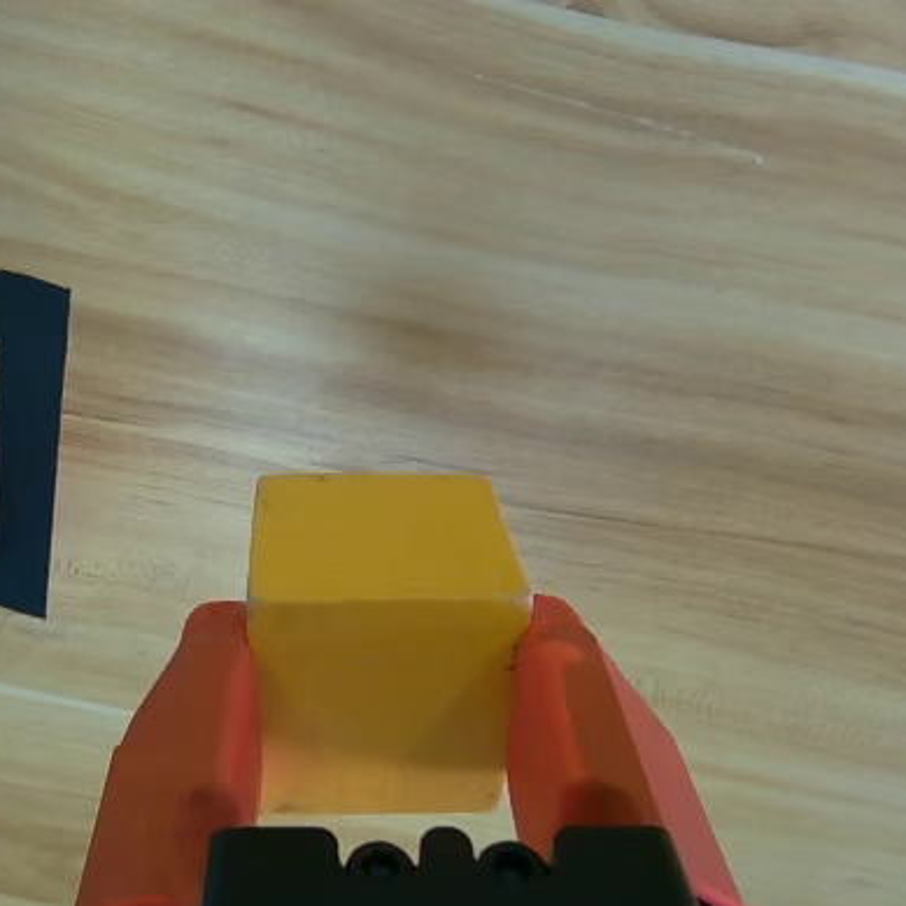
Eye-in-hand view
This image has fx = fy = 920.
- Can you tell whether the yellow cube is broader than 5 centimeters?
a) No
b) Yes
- a
